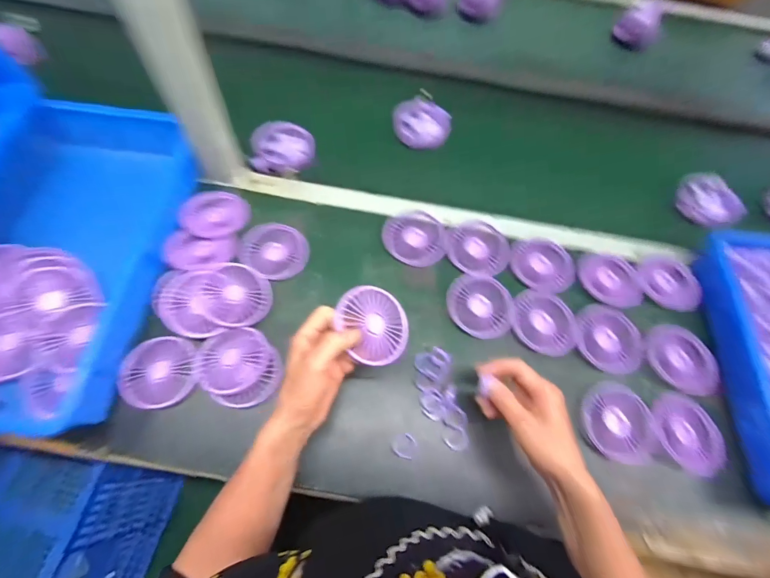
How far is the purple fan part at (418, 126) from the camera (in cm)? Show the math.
Edges: (392, 122), (451, 122)
True size ≈ 11.1 cm
Size in pixels = 451 - 392 = 59 px
Focal length ≈ 360 px
Depth = focal length × true size / size in pixels = 360 × 11.1 / 59 = 67.7 cm
